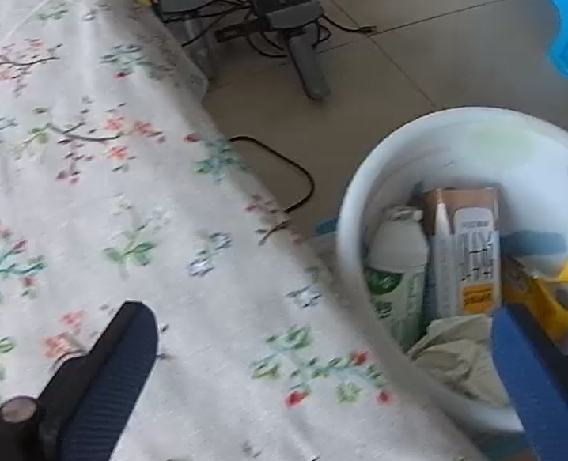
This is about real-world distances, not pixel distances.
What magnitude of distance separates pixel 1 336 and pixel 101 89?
0.479 ft

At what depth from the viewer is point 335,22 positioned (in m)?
0.773

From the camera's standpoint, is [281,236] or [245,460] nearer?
[245,460]

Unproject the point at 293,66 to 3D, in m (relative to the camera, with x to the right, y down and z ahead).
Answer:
(0.013, -0.251, 0.714)

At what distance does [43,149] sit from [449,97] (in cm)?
62.1

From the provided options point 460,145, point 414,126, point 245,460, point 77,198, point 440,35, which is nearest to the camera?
point 245,460

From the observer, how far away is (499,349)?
4.05 inches

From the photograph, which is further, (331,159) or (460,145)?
(331,159)

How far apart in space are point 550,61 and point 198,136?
0.787m

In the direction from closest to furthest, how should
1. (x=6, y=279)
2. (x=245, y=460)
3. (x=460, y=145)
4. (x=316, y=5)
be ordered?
(x=245, y=460), (x=6, y=279), (x=460, y=145), (x=316, y=5)

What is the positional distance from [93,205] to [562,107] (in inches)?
29.95

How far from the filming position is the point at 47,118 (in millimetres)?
246

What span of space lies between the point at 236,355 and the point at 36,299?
94 mm

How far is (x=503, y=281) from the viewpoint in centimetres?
32.7

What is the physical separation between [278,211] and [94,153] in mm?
100

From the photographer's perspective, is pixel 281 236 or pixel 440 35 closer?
pixel 281 236

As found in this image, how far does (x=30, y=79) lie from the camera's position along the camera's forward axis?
10.22 inches

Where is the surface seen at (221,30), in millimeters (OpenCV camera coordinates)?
(-98, -296, 679)

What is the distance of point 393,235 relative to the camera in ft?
0.968

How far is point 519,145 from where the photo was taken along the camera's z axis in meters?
0.280

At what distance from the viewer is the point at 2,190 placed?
22.3 centimetres

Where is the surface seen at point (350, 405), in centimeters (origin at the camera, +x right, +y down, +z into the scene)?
(2.5, 6.8, 18.0)

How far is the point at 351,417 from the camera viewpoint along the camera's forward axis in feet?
0.580
